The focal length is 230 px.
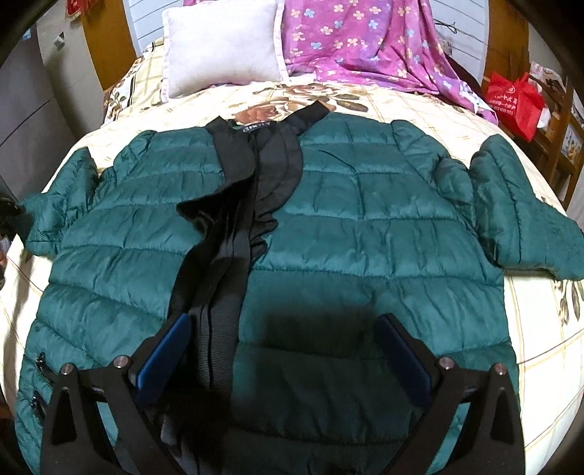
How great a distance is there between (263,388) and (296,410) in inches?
0.77

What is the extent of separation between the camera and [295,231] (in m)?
0.153

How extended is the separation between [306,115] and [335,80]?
0.550m

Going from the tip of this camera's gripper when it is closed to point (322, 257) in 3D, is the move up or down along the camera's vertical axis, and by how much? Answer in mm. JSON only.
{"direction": "up", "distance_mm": 32}

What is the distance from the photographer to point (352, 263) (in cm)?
13.6

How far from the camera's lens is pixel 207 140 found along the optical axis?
24.4 centimetres

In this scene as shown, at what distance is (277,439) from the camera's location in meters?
0.078

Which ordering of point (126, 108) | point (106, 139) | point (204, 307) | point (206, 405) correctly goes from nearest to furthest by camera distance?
point (206, 405) < point (204, 307) < point (106, 139) < point (126, 108)

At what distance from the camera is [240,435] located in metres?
0.080

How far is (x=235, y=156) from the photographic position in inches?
7.88

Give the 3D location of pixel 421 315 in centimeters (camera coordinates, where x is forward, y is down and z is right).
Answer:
(10.8, 3.8, 8.1)

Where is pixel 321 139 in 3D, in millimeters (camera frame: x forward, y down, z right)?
(218, -119, 42)

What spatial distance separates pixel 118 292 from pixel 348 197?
19.2 centimetres

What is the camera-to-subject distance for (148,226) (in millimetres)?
165

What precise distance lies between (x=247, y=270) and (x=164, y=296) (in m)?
0.058

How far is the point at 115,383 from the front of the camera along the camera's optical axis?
0.049 meters

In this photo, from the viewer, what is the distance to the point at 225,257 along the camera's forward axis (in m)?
0.139

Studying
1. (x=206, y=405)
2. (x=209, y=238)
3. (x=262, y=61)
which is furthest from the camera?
(x=262, y=61)

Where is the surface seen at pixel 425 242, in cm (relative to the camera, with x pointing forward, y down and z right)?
(13.5, -0.5, 10.1)

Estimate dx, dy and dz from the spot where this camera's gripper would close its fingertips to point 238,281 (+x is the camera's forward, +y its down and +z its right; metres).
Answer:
(0.000, -0.018, -0.027)

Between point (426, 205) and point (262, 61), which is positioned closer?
point (426, 205)

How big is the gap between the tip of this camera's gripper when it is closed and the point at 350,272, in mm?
47

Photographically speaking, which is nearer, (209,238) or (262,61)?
(209,238)

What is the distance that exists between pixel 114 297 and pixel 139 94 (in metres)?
0.905

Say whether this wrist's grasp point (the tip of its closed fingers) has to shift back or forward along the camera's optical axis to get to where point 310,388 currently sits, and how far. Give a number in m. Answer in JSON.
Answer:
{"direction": "back", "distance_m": 0.037}

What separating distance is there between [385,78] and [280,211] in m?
0.779

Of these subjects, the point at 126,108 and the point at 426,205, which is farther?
the point at 126,108
